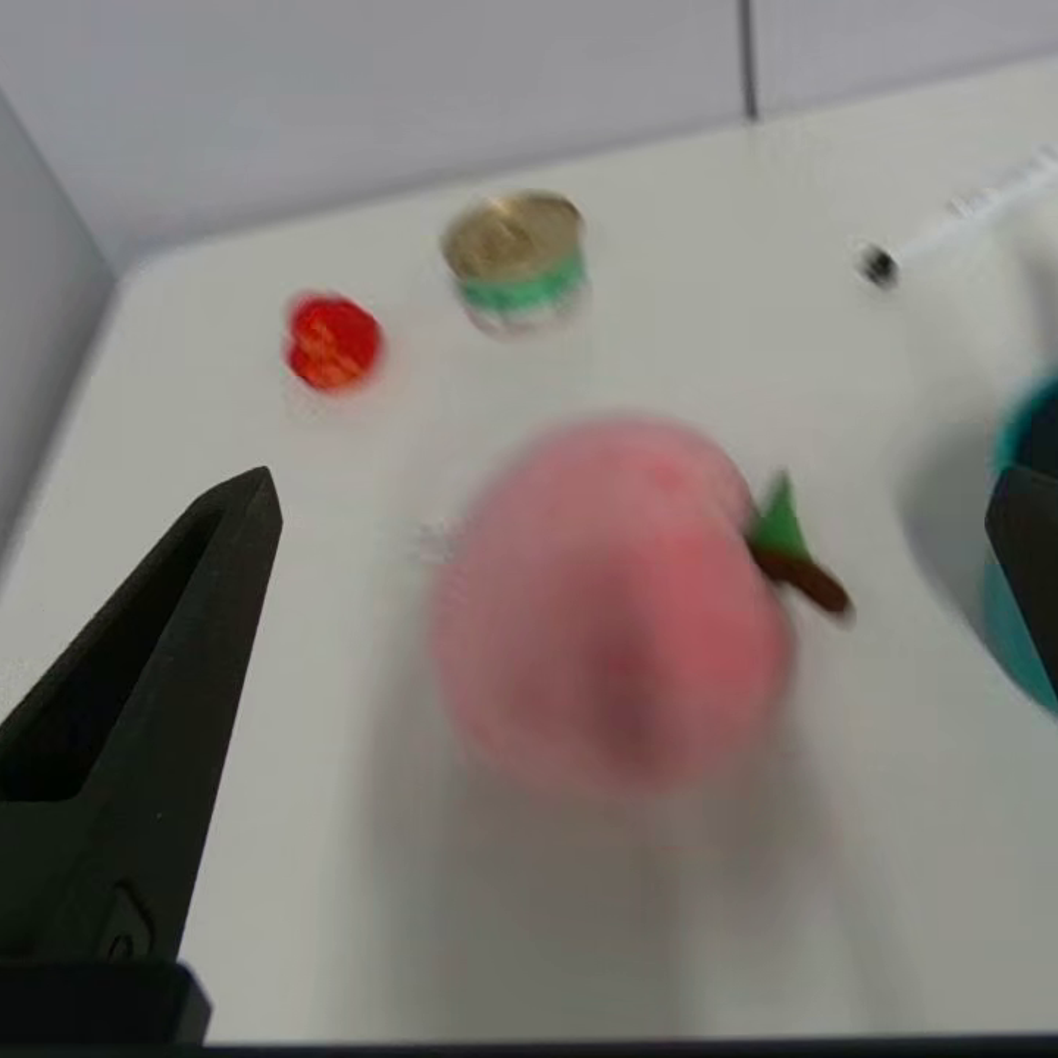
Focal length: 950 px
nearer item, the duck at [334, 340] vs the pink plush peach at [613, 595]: the pink plush peach
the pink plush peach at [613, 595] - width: 9 centimetres
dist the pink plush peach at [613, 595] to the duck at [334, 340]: 25 centimetres
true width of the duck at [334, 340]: 4 centimetres
